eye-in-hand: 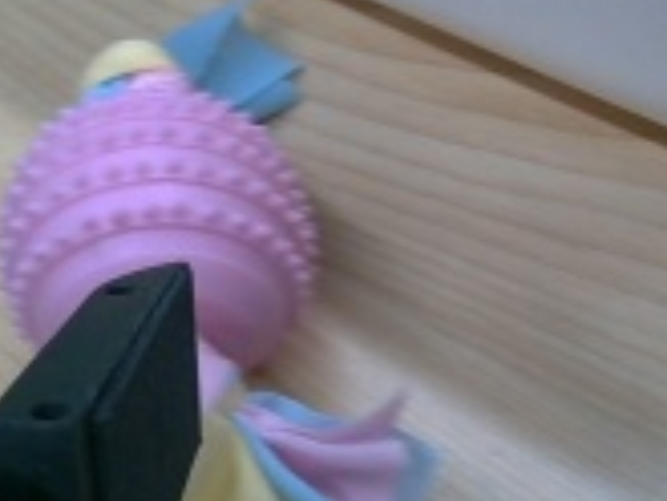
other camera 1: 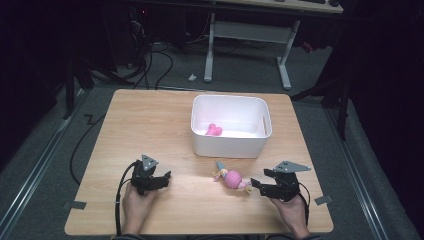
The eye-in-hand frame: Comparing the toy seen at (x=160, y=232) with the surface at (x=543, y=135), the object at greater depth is the surface at (x=543, y=135).
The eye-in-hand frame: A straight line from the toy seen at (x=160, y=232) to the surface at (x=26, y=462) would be 7.3 cm long.
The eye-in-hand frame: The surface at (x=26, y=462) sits 7.0 cm from the camera.
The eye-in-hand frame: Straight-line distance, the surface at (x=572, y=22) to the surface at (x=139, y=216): 10.4 cm.
